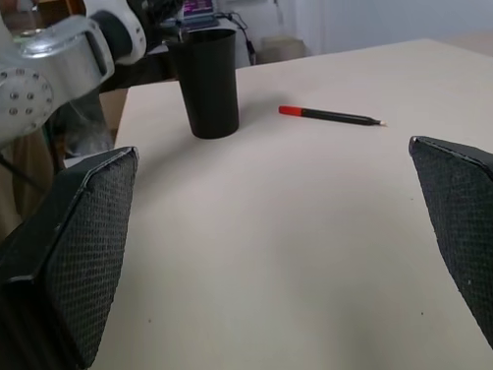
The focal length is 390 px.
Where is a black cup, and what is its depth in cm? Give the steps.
Pixel: (206, 113)
Endpoints: (181, 85), (235, 83)
Apparent size = √((235 - 181)² + (85 - 83)²) = 54 px
Real size ≈ 6.2 cm
Distance = focal length × real size / apparent size = 390 × 6.2 / 54 = 44.8 cm
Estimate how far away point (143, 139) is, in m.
0.480
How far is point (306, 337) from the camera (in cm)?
20.8
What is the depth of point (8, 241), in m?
0.060
